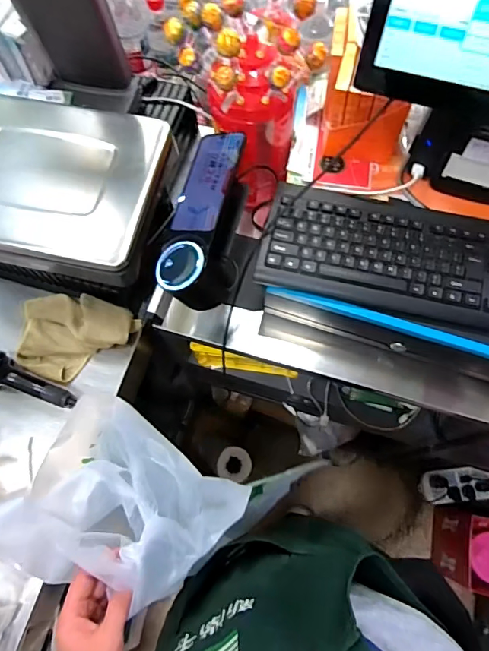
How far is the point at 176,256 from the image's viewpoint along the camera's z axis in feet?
1.91

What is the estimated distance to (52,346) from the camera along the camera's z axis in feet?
2.43

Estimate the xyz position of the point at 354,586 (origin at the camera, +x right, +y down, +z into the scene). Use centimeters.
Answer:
(10.4, 24.6, 40.6)

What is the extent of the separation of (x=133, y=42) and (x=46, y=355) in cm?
62.0

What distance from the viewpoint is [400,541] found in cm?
142.6

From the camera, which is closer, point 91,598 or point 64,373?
point 91,598

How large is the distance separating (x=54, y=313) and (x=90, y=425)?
0.30 m

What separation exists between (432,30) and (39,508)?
61.6 cm

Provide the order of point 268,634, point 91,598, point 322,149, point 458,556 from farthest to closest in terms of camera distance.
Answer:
point 458,556 → point 322,149 → point 91,598 → point 268,634

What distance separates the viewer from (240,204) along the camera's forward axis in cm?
67.5

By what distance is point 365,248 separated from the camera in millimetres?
603

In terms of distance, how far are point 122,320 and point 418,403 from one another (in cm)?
49.6

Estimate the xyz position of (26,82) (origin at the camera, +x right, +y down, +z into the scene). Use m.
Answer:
(-0.370, -0.412, 0.764)

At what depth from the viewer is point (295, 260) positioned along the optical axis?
601 mm

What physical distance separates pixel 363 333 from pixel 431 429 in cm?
34.1

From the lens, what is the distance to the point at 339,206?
62.8 centimetres

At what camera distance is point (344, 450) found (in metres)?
1.48

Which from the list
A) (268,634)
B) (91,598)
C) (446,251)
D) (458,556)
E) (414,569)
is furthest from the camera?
(458,556)

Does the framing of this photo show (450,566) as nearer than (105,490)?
No

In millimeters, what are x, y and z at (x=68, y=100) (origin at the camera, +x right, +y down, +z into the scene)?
(-290, -371, 743)

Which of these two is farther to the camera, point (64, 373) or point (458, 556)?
point (458, 556)

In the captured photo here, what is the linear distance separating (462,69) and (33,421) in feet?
2.45

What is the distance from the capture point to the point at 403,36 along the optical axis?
448mm
